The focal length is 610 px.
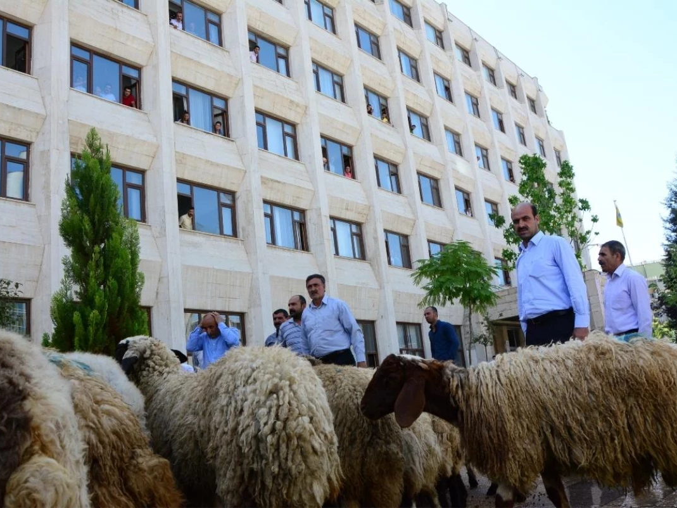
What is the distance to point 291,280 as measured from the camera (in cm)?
2026

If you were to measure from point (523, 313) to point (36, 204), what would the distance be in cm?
1269

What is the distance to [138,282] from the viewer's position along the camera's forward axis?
513 inches

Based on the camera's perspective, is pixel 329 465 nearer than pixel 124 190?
Yes

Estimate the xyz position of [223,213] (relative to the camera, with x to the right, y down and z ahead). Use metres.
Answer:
(-3.68, -1.30, 19.43)

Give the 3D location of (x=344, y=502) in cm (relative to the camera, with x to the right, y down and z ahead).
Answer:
(5, 225, 554)

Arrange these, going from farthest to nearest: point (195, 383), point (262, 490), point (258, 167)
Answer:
point (258, 167), point (195, 383), point (262, 490)

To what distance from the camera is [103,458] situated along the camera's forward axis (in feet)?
11.9

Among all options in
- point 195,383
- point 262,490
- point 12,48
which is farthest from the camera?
point 12,48

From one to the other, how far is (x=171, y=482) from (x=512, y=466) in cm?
234

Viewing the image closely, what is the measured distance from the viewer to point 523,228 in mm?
5684

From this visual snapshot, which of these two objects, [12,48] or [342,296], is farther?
[342,296]

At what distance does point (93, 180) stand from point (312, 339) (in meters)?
7.49

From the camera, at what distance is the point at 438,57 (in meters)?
33.2

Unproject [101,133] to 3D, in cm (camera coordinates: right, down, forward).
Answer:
(-629, -319, 1610)

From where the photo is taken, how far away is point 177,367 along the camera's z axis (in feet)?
20.9

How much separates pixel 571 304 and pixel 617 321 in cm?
128

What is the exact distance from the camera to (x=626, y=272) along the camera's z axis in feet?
21.4

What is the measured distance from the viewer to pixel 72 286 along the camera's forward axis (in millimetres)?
13592

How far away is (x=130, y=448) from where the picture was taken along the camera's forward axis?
3879 mm

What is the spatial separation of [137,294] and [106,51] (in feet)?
27.4

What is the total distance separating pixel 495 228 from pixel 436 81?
8.61 meters
